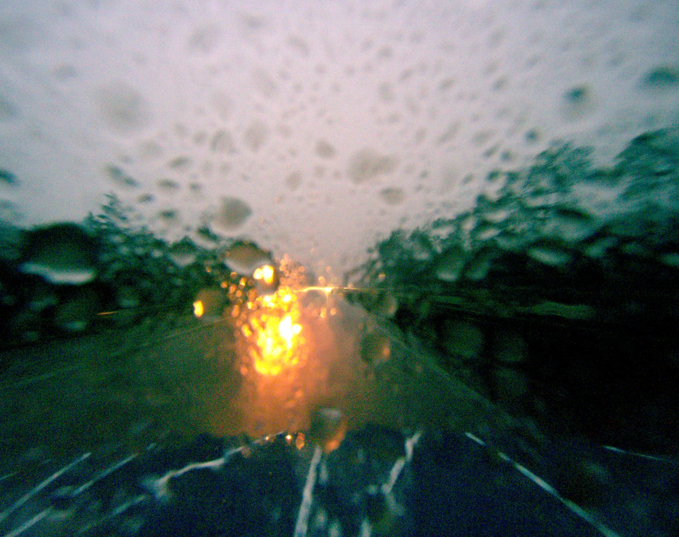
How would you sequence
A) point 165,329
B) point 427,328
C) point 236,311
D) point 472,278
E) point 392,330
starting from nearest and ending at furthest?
point 427,328 < point 392,330 < point 165,329 < point 236,311 < point 472,278

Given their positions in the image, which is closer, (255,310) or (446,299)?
(446,299)

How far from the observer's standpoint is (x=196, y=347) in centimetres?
792

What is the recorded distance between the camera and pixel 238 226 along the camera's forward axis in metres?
54.1

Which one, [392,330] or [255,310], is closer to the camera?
[392,330]

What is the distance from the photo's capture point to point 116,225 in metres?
65.3

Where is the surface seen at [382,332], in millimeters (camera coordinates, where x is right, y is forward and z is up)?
(1498, 10015, -2282)

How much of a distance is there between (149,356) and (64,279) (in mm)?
21458

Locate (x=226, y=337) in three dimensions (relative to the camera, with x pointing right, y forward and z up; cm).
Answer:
(-399, 959, -243)

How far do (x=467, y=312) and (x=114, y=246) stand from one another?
8000 cm

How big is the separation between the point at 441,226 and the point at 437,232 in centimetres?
438

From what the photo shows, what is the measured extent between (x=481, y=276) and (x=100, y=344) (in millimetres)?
57081

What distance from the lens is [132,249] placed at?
219 ft

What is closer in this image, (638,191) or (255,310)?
(255,310)

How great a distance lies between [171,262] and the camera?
57336 mm

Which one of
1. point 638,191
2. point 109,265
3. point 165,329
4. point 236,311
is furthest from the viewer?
point 638,191

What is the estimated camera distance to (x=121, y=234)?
65802 mm

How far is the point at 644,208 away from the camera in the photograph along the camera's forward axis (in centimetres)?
3932

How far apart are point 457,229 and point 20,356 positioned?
2780 inches

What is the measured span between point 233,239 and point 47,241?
3218 centimetres

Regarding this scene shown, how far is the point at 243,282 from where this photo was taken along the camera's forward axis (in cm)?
4787

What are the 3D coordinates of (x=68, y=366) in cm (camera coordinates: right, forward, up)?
(-640, 616, -230)

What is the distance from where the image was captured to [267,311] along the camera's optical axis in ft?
63.6
